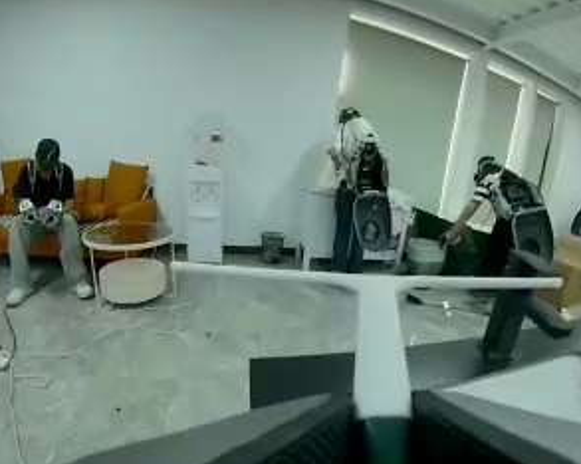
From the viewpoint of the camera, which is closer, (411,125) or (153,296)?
(153,296)

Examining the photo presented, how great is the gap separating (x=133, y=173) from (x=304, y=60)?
5.877ft

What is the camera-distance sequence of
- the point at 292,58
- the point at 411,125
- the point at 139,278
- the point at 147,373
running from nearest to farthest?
1. the point at 147,373
2. the point at 139,278
3. the point at 292,58
4. the point at 411,125

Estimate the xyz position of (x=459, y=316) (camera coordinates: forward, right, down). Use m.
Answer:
(1.916, 1.221, 0.635)

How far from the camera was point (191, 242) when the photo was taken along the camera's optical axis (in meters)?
2.568

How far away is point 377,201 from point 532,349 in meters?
1.787

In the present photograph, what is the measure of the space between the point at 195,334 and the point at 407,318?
1.349m

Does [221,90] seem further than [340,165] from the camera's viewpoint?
Yes

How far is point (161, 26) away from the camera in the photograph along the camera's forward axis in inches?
92.89

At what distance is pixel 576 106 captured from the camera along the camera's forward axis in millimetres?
2793

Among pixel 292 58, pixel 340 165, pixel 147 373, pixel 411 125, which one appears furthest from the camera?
pixel 411 125

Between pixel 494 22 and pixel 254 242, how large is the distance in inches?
133.77

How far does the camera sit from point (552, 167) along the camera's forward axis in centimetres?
307.0

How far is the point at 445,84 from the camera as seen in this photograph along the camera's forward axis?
277.6cm

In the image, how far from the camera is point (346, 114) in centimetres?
223.0

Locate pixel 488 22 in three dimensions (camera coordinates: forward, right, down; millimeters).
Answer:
(2320, 1943, -2278)

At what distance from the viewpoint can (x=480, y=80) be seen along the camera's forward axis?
2711mm

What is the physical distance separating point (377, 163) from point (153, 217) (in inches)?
77.77

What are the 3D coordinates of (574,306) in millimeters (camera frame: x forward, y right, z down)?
(2007, 2685, 733)

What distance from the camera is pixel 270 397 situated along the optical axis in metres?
0.328

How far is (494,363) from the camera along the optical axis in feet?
1.203

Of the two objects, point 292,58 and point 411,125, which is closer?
point 292,58

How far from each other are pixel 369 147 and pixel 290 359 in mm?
1885
